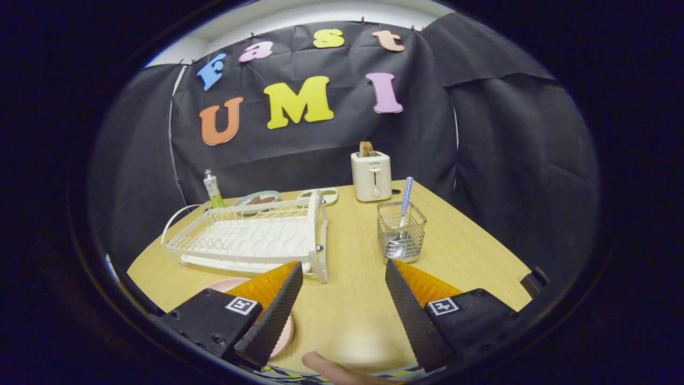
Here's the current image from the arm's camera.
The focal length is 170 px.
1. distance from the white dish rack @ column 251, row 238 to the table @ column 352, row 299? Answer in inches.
Close to 12.3 in.
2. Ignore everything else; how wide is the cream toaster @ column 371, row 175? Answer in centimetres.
That'd be about 12.6 cm.
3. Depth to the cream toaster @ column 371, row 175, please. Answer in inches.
21.4 in from the camera.
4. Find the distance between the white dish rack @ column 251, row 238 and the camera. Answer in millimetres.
The depth is 387 mm.
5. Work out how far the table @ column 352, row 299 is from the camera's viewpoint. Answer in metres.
It's about 0.222 m away.
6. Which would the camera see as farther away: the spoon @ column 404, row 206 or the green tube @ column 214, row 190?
Probably the green tube.
